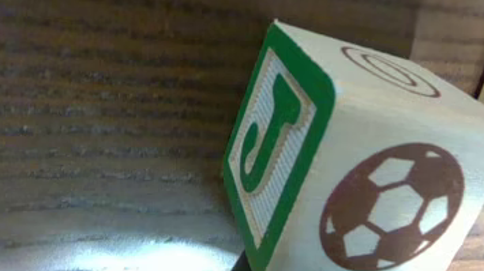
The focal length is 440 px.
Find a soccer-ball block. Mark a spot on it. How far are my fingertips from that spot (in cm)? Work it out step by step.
Where the fingertips would meet: pixel (287, 244), depth ≈ 9.5 cm
Soccer-ball block: pixel (368, 150), depth ≈ 5.5 cm
Forward = object depth - fingertip depth = 5.5 - 9.5 = -4.0 cm
Right of the fingertips ≈ 1.1 cm
Down from the fingertips ≈ -2.6 cm
Straight-line distance = sqrt(forward^2 + right^2 + down^2) = sqrt((-4.0)^2 + 1.1^2 + (-2.6)^2) = 4.9 cm
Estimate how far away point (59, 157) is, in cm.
7.3
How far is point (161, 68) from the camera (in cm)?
7.2
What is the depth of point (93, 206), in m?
0.08
